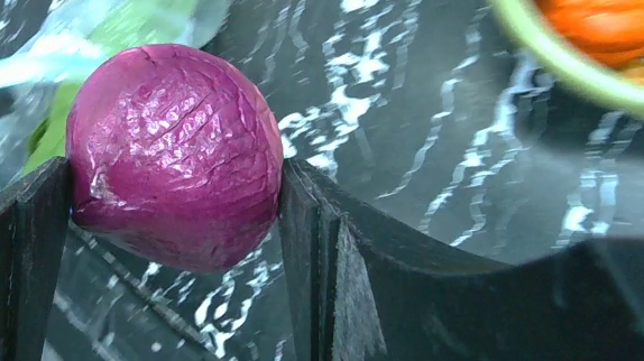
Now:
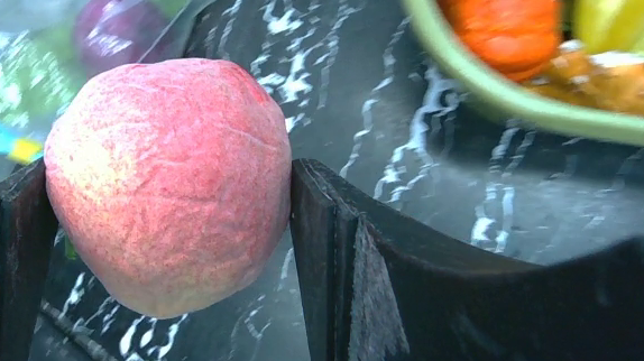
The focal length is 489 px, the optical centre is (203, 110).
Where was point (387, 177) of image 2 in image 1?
[467, 161]
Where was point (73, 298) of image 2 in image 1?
[152, 270]
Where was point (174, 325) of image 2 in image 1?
[247, 300]
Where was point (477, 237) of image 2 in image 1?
[570, 227]
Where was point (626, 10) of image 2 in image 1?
out of view
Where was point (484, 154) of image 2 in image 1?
[580, 138]
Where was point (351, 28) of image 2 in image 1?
[432, 4]
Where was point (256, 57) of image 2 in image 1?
[329, 37]
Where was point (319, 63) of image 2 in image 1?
[395, 42]
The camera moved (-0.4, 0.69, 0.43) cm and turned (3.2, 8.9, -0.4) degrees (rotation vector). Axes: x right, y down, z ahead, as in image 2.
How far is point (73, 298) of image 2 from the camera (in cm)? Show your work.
In image 1: (152, 270)
Lens distortion: small
Without the rotation = (152, 270) rotated by (-3.2, -8.9, 0.4) degrees = (70, 305)
Disparity in y = 305 - 298 = 7 px, too small to triangulate
Depth by eye ~ 43.4 cm
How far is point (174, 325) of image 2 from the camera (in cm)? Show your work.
In image 1: (247, 300)
Lens distortion: small
Without the rotation = (247, 300) rotated by (-3.2, -8.9, 0.4) degrees = (170, 332)
Disparity in y = 332 - 325 = 7 px, too small to triangulate
Depth by eye ~ 39.4 cm
